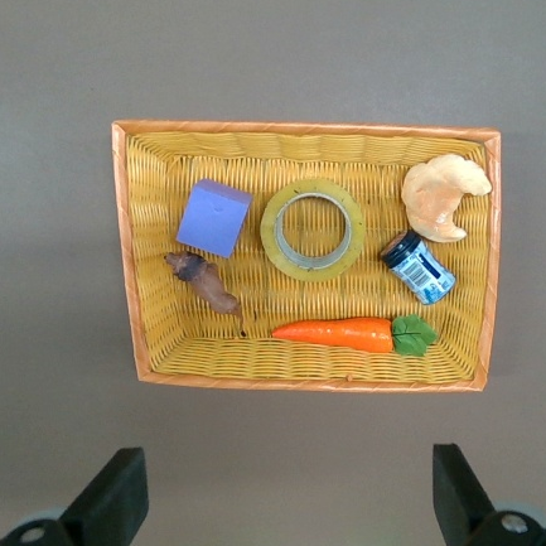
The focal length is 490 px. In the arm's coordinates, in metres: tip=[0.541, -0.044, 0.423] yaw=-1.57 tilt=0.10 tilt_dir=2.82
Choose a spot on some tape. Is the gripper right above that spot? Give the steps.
Tape: pixel (313, 228)
Where the gripper would land: (321, 249)
Offset right in the picture ≈ -0.010 m
Offset up in the picture ≈ 0.025 m
Picture right, in the arm's axes = (cos(yaw), sin(yaw)) = (cos(-1.57), sin(-1.57)) = (0.001, -1.000)
Picture up, in the arm's axes = (-sin(yaw), cos(yaw)) = (1.000, 0.001)
Move = offset right * picture right + offset up * picture up = -0.010 * (0.001, -1.000) + 0.025 * (1.000, 0.001) = (0.025, 0.010) m
New position = tip + move = (0.541, -0.044) + (0.025, 0.010) = (0.566, -0.034) m
Length of the move = sqrt(0.025^2 + 0.010^2) = 0.027 m
Lined up (within 0.02 m)? 0.027 >= 0.02, so no
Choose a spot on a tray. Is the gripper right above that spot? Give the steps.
Tray: pixel (295, 131)
Where the gripper would land: (321, 249)
Offset right in the picture ≈ -0.023 m
Offset up in the picture ≈ 0.130 m
Picture right, in the arm's axes = (cos(yaw), sin(yaw)) = (cos(-1.57), sin(-1.57)) = (0.001, -1.000)
Picture up, in the arm's axes = (-sin(yaw), cos(yaw)) = (1.000, 0.001)
Move = offset right * picture right + offset up * picture up = -0.023 * (0.001, -1.000) + 0.130 * (1.000, 0.001) = (0.130, 0.023) m
New position = tip + move = (0.541, -0.044) + (0.130, 0.023) = (0.671, -0.021) m
Length of the move = sqrt(0.130^2 + 0.023^2) = 0.132 m
Lined up (within 0.02 m)? 0.132 >= 0.02, so no
